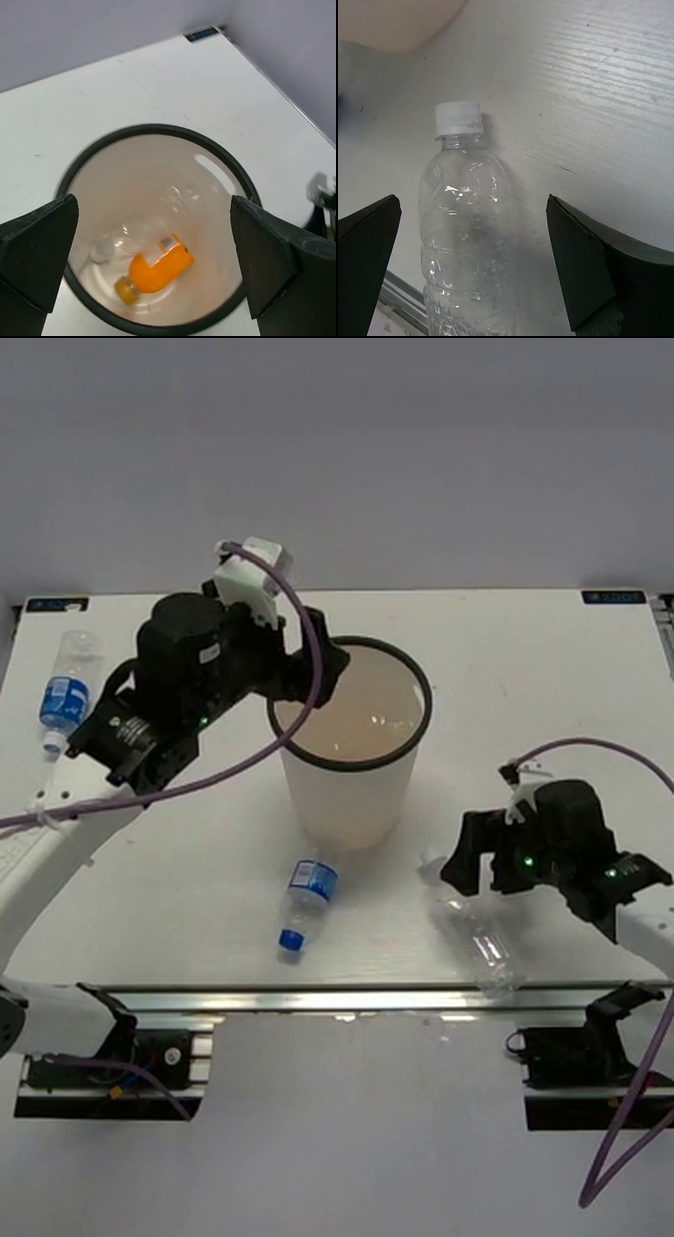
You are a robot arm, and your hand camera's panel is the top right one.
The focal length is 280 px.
I want to know how far the spot at pixel (411, 128) is from the camera. Report lengths in centimeters.
22.7 centimetres.
Please report the distance between the lens and the desk at pixel (624, 105). Report lengths in centimeters.
17.5 centimetres.
Work out how far the spot at pixel (614, 171) is from the camera's viewpoint. Report lengths in centimeters.
18.1 centimetres.
From this vantage point, how far off is the spot at pixel (642, 33) (centimeters)?
16.9 centimetres.
For this image, determine the depth of the spot at pixel (614, 148). Report lengths in centimeters.
17.9 centimetres.
The spot at pixel (398, 55) and the spot at pixel (371, 226): which is further from the camera?
The spot at pixel (398, 55).
